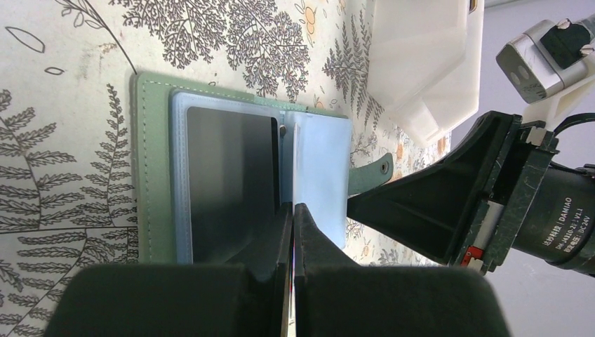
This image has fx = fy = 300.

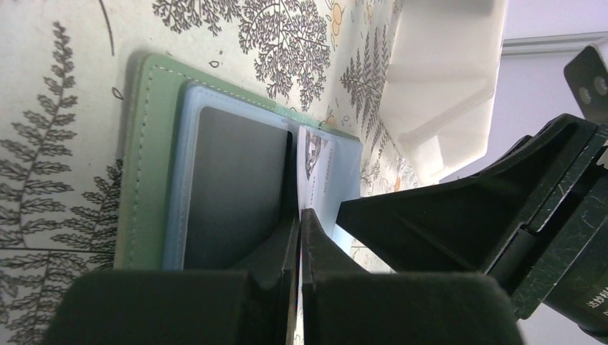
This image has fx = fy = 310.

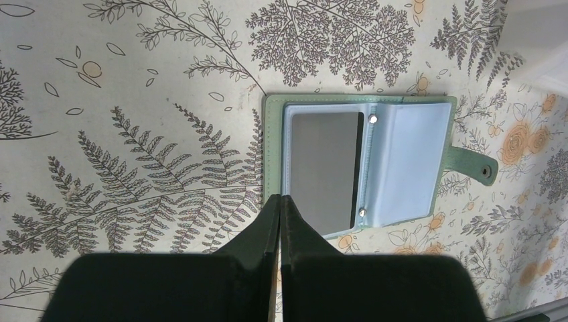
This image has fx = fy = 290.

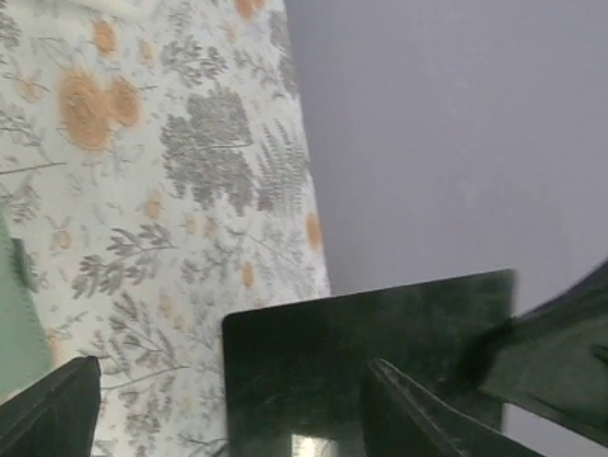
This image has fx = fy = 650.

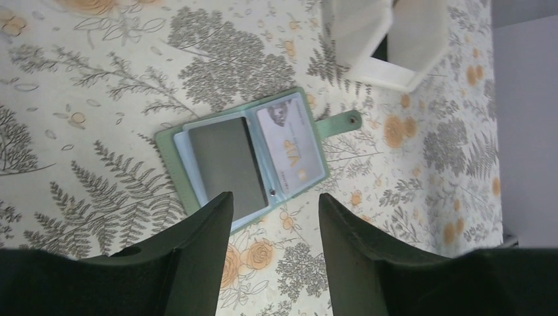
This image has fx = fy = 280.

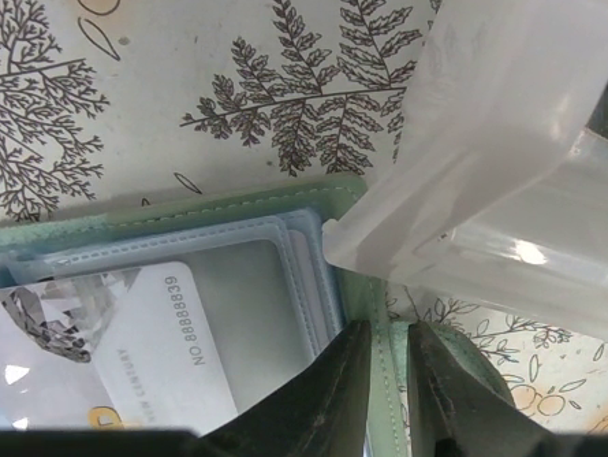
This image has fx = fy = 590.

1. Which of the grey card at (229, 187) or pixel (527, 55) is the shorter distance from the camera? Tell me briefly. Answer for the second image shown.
That would be the grey card at (229, 187).
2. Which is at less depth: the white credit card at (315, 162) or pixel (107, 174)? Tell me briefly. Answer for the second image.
Pixel (107, 174), I think.
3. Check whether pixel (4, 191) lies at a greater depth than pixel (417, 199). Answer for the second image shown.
No.
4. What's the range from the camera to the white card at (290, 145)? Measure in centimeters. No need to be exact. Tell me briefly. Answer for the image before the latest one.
Close to 28 cm.
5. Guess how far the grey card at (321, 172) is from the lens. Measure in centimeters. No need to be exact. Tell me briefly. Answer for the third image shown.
It's roughly 19 cm from the lens.
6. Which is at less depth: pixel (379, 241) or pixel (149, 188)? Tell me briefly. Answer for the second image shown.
That would be pixel (149, 188).
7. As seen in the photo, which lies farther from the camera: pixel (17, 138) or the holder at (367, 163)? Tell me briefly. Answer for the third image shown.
The holder at (367, 163), I'd say.
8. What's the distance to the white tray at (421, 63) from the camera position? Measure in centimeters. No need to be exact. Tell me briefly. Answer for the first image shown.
About 23 cm from the camera.
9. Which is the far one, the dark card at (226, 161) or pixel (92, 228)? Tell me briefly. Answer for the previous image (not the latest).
That's the dark card at (226, 161).
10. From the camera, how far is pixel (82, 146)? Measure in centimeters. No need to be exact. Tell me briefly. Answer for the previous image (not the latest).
It's roughly 19 cm from the lens.
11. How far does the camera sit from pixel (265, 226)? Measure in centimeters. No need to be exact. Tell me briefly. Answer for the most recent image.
13 cm from the camera.
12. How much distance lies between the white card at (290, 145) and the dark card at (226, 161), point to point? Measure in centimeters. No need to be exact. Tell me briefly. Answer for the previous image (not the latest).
It comes to 7 cm.
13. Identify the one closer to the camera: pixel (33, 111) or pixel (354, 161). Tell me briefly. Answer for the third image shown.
Pixel (33, 111) is closer to the camera.
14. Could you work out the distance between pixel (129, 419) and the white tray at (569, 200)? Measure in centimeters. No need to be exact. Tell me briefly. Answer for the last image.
My estimate is 12 cm.
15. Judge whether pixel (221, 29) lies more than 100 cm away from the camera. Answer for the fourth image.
No.
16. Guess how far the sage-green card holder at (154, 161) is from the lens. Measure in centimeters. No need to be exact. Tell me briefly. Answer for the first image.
Looks like 11 cm.
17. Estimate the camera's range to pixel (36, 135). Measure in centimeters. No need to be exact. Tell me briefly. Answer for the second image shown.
It's roughly 6 cm from the lens.
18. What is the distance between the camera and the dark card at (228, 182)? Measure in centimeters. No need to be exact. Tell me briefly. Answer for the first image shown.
13 cm.
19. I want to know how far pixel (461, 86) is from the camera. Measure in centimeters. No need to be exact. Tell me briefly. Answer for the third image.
23 cm from the camera.
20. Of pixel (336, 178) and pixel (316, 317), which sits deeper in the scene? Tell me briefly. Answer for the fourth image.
Pixel (336, 178) is more distant.
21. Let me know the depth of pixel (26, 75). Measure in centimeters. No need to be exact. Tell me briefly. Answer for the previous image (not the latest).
The camera is 18 cm from pixel (26, 75).
